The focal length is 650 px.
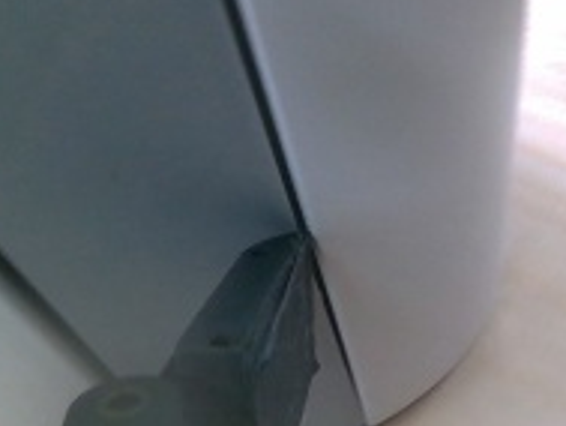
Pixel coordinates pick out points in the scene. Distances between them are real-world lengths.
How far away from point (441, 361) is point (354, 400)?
26mm

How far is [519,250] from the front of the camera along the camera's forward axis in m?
0.196

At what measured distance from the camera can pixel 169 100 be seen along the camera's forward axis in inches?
3.12

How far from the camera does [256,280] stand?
0.279 ft

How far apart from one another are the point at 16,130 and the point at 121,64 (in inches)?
0.52

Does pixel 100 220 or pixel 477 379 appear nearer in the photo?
pixel 100 220

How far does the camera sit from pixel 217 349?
0.070 metres

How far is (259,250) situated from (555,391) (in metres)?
0.111

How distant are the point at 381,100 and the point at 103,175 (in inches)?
1.42

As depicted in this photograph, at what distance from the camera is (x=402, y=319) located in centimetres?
13.2

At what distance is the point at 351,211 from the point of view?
96 millimetres

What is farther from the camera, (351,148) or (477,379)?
(477,379)

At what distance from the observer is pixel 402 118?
9.0 cm

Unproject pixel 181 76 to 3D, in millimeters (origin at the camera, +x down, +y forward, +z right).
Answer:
(-15, 78, -11)

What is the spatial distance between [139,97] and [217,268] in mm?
29

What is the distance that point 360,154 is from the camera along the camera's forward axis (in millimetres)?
91

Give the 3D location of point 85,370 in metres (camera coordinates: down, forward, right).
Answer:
(0.023, 0.101, -0.028)

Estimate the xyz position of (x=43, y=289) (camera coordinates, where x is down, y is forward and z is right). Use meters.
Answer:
(0.010, 0.090, -0.030)

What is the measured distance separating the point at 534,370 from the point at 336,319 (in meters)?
0.081

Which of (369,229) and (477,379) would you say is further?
(477,379)

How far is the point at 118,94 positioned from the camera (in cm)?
7.7
